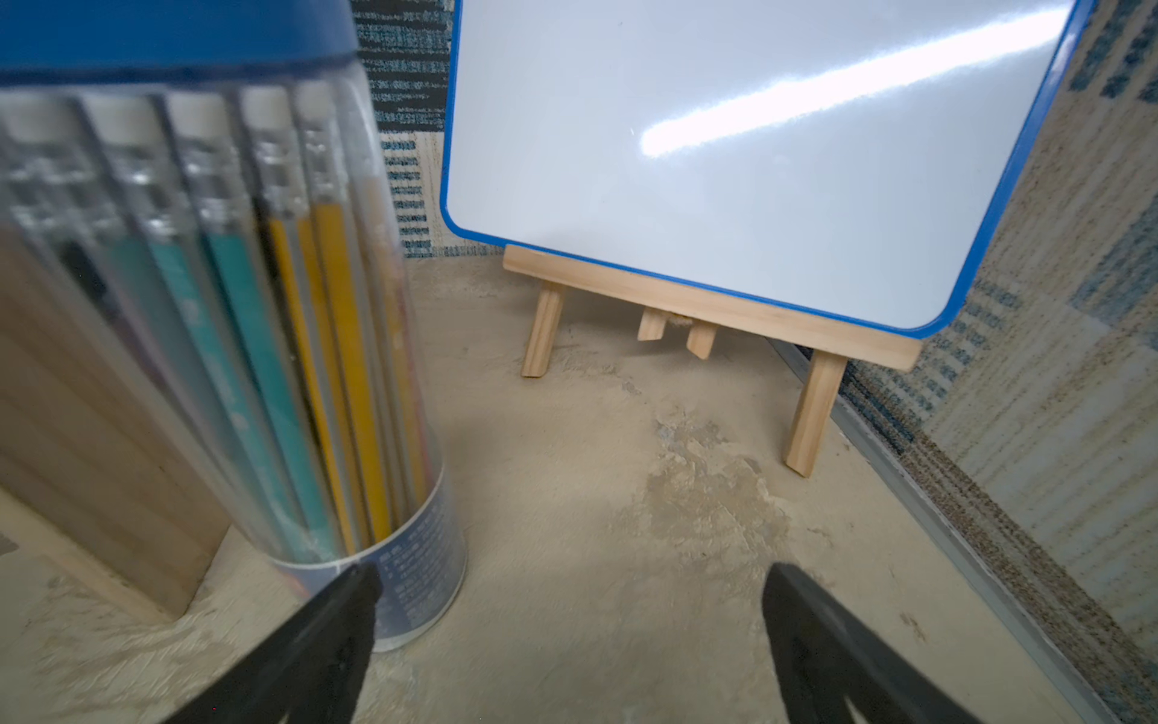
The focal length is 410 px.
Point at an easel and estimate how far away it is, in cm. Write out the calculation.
Position in the image: (753, 144)
Opposite edges: (467, 237), (992, 237)
Size in pixels = 992 - 467 = 525 px
Actual size ≈ 28.2 cm
Distance = focal length · actual size / size in pixels = 410 · 28.2 / 525 = 22.0 cm
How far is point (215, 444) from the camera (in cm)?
9.2
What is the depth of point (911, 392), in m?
0.304
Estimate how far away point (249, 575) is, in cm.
19.1
